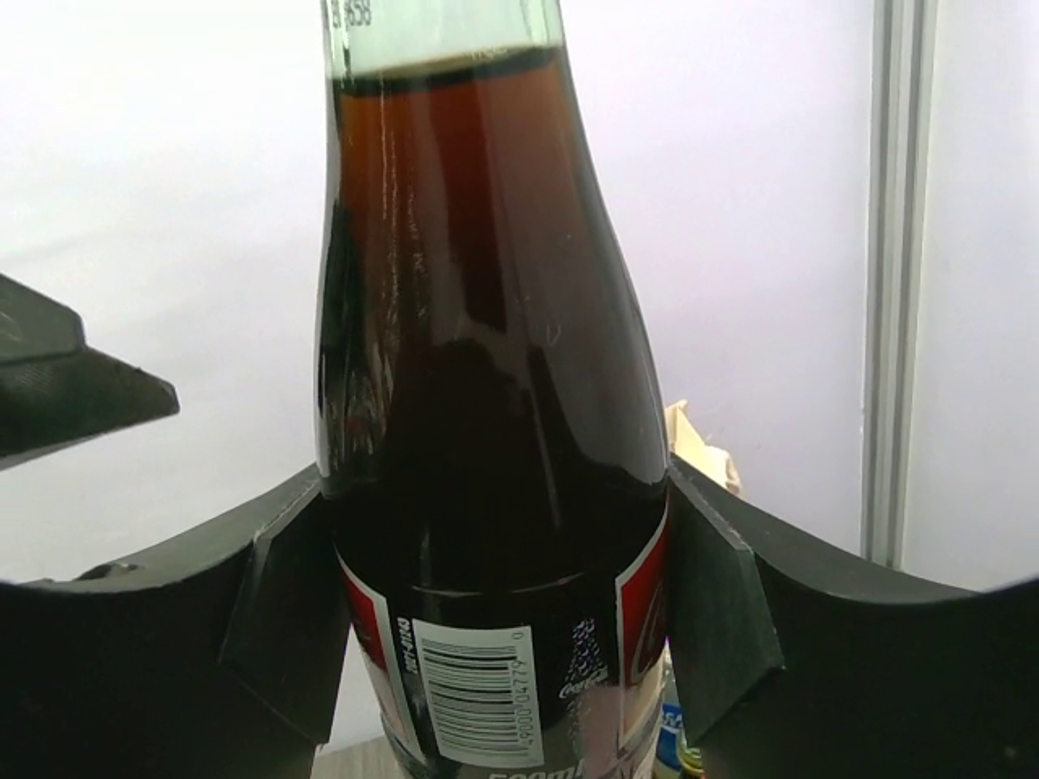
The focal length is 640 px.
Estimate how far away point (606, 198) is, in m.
0.499
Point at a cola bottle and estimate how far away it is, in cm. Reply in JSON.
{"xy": [492, 447], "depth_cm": 8.0}
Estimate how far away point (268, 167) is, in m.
0.445
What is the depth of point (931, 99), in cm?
48.4
